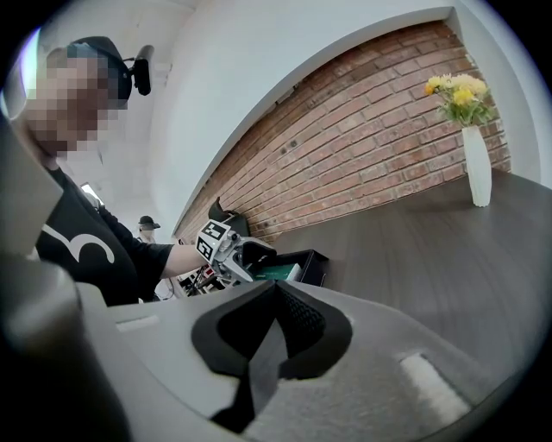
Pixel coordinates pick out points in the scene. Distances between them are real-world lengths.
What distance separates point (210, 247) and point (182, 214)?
1951mm

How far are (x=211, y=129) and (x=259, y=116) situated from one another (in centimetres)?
35.3

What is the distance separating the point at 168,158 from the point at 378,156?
2003mm

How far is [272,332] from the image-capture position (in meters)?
0.23

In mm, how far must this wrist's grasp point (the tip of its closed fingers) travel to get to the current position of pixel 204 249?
254

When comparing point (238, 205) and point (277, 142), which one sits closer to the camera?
point (277, 142)

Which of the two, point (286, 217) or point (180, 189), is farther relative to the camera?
point (180, 189)

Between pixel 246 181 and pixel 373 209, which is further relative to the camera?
pixel 246 181

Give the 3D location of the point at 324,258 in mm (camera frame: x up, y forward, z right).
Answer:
(-116, 370, 142)

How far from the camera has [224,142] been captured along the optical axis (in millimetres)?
688

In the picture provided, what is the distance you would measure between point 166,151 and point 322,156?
1.83m

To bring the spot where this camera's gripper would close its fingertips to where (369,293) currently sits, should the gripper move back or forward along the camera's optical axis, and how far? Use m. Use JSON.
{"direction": "forward", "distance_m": 0.096}

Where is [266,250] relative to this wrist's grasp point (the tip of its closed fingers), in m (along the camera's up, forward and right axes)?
(-0.035, 0.256, -0.025)

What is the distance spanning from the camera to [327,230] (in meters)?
0.57

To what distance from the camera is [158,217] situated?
288.0 cm

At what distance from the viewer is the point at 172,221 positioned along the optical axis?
216.7 centimetres

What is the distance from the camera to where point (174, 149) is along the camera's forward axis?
3.558ft

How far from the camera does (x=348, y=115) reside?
0.42 m

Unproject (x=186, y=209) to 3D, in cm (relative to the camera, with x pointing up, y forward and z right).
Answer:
(14.6, 160.7, -126.3)

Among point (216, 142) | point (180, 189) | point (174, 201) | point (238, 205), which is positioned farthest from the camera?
point (174, 201)

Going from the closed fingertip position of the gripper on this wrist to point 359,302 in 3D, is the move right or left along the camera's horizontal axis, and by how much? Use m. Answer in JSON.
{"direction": "right", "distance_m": 0.052}

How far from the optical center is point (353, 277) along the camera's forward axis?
0.27 meters

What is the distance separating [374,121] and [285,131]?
0.42 meters

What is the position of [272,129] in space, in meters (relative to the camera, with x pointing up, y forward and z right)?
(0.497, 0.631, -0.023)

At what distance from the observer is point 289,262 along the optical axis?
1.150ft

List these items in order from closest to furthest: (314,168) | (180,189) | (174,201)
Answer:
(314,168), (180,189), (174,201)

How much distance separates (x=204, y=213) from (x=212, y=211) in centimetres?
64.7
